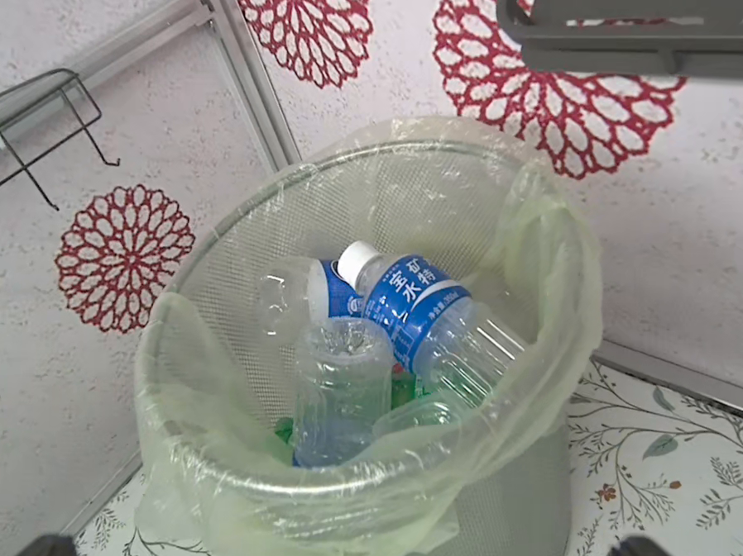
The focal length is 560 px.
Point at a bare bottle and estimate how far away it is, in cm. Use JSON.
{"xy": [333, 387], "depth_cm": 34.1}
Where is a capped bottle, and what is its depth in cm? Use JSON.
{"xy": [422, 306], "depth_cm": 36.1}
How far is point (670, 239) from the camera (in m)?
0.48
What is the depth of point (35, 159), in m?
0.53
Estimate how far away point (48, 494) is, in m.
0.67
